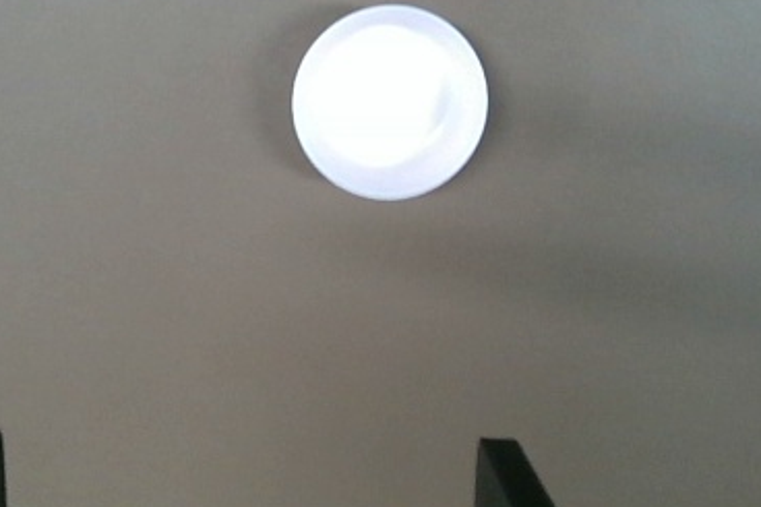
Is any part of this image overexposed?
Yes, the middle of the white round object is so bright that its detail is washed out.
Tell me whether the pale bowl near (389,104) is left or right of the end effector.
right
How far is the pale bowl near (389,104) displaced vertically from the end effector's aim, in the end effector frame?
up 0.08 m
How far should I advance the hand so its fingertips are level with the pale bowl near (389,104)?
0.37 m
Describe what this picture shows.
A round white dish-like object sits on a plain grey-brown surface, with dark gripper parts poking in at the bottom edge.
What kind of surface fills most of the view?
A plain, smooth, grey-brown surface
